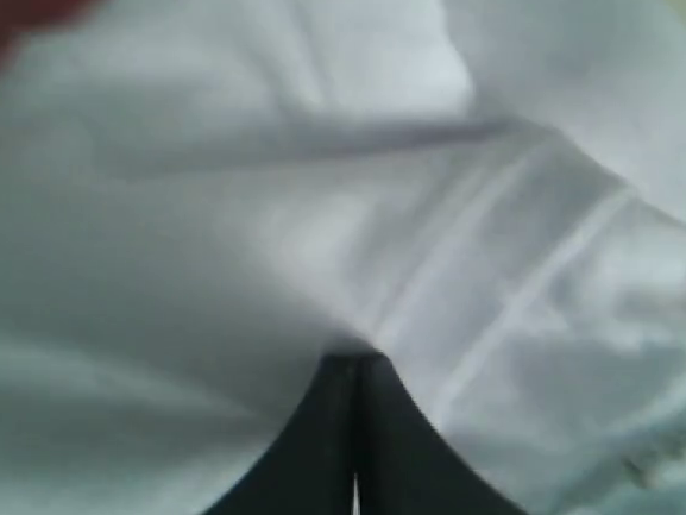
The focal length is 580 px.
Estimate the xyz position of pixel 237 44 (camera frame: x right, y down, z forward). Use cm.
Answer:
(-2.0, -4.1, 11.2)

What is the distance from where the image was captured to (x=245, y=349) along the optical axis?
0.382 ft

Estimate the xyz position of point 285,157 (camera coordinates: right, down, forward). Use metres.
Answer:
(-0.011, -0.020, 0.116)

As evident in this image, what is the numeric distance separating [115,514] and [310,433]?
5.3cm

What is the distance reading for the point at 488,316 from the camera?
12.3 cm

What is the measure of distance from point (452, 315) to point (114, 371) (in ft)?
0.22

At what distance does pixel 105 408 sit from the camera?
4.47 inches

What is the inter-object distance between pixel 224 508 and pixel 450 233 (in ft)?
0.23

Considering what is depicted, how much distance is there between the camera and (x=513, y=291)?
12.3cm

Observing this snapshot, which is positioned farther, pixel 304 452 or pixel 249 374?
pixel 249 374

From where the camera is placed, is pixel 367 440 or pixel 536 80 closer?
pixel 367 440

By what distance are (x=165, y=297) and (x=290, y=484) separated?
52 mm

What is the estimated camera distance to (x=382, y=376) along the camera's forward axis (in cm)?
10.6

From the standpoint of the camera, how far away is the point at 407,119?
0.12 m

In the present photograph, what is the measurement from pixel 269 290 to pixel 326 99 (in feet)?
0.13

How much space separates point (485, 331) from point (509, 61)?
5.7 centimetres

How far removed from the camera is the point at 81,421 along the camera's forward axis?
11.3 cm

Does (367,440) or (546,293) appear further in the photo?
(546,293)

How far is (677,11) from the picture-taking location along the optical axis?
0.421 feet

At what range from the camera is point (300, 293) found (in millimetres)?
116

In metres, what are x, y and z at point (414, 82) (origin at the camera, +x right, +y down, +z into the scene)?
(0.014, -0.035, 0.118)
